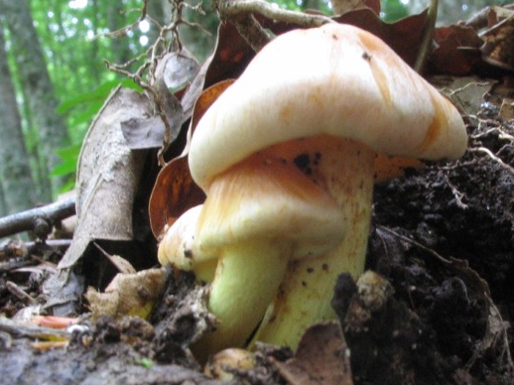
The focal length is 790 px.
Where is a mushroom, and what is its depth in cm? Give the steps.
Position in the image: (323, 160)
Endpoints: (213, 350), (374, 38)
Span in pixels = √((374 - 213)² + (350 - 38)²) = 351 px
True span ≈ 6.9 cm
Depth = focal length · true span / span in pixels = 790 · 6.9 / 351 = 15.5 cm
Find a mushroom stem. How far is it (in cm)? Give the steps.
Position in the image: (342, 258)
Endpoints: (289, 345), (358, 143)
Span in pixels = √((358 - 289)² + (345 - 143)²) = 213 px
True span ≈ 4.6 cm
Depth = focal length · true span / span in pixels = 790 · 4.6 / 213 = 17.1 cm
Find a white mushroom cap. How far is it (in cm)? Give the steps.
Position in the image: (325, 102)
Endpoints: (202, 116), (443, 96)
Span in pixels = √((443 - 202)² + (116 - 96)²) = 242 px
True span ≈ 4.5 cm
Depth = focal length · true span / span in pixels = 790 · 4.5 / 242 = 14.7 cm
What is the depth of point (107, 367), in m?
0.146
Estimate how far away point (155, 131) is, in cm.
23.5
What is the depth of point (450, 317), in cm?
18.2
